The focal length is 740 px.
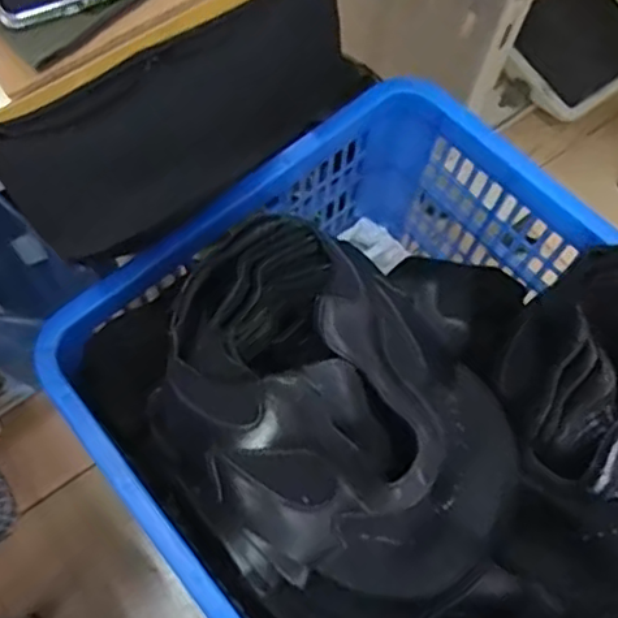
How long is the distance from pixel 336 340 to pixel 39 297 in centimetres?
33.3

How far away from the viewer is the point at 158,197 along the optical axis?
18.21 inches

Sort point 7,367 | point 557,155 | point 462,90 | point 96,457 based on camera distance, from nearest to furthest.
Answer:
point 96,457, point 7,367, point 462,90, point 557,155

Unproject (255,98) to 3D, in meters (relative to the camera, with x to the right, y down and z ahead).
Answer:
(-0.036, -0.140, 0.479)

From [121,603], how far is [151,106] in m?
0.826

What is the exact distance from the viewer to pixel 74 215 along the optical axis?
1.437 feet

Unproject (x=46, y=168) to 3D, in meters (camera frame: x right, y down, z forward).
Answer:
(-0.157, -0.084, 0.423)

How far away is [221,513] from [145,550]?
2.122 ft

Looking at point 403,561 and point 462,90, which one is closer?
point 403,561

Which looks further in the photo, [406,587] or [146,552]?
[146,552]

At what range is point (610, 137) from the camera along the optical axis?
1.318m

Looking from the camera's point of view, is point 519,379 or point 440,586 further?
point 519,379

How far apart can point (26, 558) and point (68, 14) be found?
86.7cm

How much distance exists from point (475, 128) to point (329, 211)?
175 millimetres

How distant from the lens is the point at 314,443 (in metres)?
0.454

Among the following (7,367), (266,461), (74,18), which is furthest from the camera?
(7,367)

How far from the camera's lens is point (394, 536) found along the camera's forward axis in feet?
1.599

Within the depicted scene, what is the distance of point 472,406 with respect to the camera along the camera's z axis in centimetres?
53.9

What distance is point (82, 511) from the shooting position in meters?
1.066

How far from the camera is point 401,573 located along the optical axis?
0.490 m

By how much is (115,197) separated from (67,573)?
77.7 centimetres

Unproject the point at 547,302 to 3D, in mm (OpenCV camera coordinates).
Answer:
(175, -6, 572)

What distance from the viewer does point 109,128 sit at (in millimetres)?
431
